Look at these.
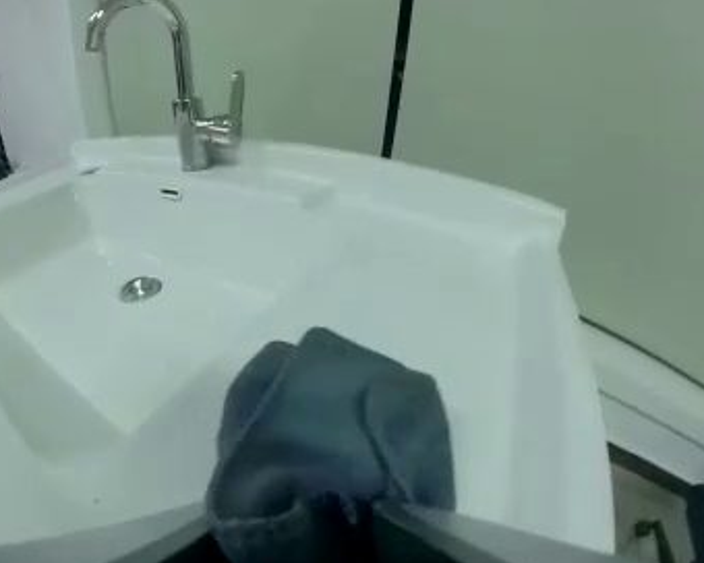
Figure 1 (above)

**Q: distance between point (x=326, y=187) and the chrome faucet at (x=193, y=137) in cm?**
21.2

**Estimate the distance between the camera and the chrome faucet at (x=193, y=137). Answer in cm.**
40.4

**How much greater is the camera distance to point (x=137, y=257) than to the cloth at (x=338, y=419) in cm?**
35.6

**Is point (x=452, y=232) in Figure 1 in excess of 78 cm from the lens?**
no

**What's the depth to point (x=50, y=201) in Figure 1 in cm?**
42.3

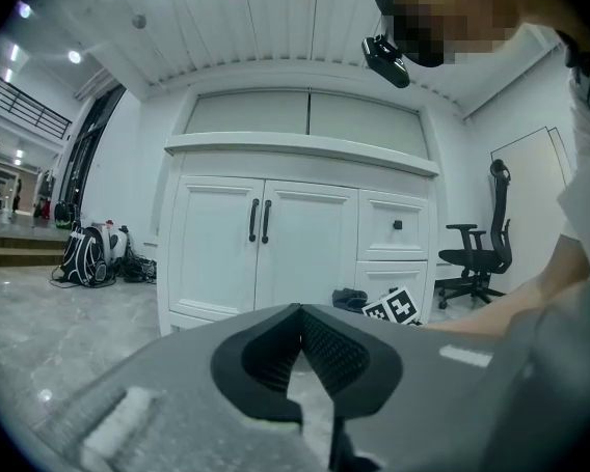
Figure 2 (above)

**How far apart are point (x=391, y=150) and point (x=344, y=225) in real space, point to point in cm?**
30.0

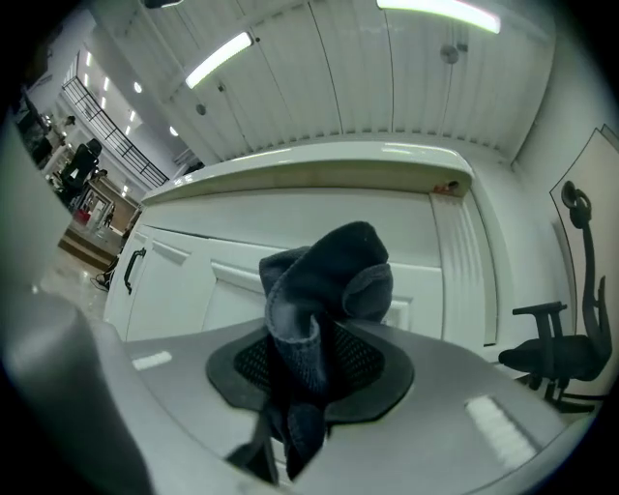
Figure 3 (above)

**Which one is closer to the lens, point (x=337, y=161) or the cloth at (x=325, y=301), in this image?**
cloth at (x=325, y=301)

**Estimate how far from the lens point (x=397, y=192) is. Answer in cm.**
14.3

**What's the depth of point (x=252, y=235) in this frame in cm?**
16.4

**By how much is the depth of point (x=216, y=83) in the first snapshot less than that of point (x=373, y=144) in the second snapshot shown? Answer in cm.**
41.8

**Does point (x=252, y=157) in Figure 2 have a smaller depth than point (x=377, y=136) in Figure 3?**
yes

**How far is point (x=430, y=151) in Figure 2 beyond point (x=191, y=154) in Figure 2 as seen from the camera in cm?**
109.3

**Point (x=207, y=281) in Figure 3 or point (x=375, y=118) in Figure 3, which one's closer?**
point (x=207, y=281) in Figure 3

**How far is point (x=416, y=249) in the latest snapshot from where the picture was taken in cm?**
11.1

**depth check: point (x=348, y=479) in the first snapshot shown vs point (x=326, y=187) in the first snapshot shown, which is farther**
point (x=326, y=187) in the first snapshot shown

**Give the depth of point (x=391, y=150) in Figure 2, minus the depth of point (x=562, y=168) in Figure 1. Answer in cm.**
-40.2

